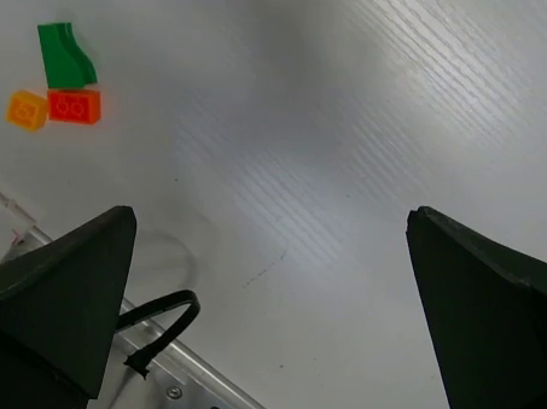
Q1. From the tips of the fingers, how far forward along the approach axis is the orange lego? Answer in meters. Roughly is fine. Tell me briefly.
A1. The approach depth from the fingertips to the orange lego is about 0.10 m.

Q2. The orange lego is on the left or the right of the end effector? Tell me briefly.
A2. The lateral correction needed for the orange lego is to the left.

